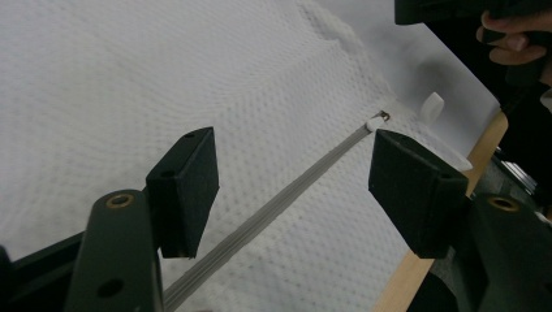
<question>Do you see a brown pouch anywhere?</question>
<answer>no</answer>
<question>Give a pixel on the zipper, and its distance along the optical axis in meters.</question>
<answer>(274,209), 0.182 m</answer>
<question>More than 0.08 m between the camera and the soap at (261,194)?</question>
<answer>not found</answer>
